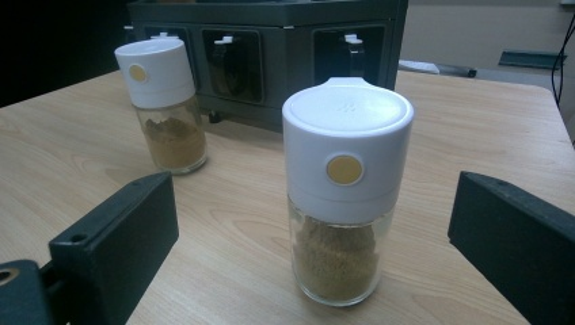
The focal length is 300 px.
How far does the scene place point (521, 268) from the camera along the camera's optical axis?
0.235 ft

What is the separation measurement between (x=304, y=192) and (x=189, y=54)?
1.055 feet

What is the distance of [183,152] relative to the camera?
0.985 feet

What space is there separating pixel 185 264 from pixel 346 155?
0.540ft

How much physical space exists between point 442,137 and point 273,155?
0.206 m

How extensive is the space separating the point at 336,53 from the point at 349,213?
234 mm

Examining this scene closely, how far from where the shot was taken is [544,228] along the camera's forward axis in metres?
0.065

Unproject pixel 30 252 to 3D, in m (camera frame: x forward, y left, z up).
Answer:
(0.239, 0.209, -0.074)

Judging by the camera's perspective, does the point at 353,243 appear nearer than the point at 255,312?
Yes

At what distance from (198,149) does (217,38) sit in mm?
136

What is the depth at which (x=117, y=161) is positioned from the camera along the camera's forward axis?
349 millimetres

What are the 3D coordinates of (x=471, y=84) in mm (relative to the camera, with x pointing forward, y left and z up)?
(497, -312, 132)

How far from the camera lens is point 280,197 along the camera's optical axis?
0.282m

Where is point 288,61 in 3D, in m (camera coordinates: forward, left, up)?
(0.312, -0.001, 0.107)

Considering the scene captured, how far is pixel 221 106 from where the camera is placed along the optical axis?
39.9cm

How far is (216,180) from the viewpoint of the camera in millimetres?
309

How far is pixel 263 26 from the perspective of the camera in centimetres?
30.8

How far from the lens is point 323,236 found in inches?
5.83

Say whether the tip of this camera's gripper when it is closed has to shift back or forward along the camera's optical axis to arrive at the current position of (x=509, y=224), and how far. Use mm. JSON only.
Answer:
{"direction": "back", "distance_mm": 39}

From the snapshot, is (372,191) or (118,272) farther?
(372,191)

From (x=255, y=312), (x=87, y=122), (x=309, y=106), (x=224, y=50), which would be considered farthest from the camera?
(x=87, y=122)

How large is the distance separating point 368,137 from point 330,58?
23.2cm

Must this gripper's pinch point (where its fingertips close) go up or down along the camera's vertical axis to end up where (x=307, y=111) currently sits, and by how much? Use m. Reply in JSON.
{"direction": "up", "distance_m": 0.029}

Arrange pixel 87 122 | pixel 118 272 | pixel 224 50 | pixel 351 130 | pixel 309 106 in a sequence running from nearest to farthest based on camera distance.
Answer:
1. pixel 118 272
2. pixel 351 130
3. pixel 309 106
4. pixel 224 50
5. pixel 87 122

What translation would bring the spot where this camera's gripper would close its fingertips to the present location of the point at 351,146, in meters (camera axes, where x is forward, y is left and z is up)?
(0.003, -0.016, 0.013)

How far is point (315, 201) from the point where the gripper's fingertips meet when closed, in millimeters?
26

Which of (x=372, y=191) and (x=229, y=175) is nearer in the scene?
(x=372, y=191)
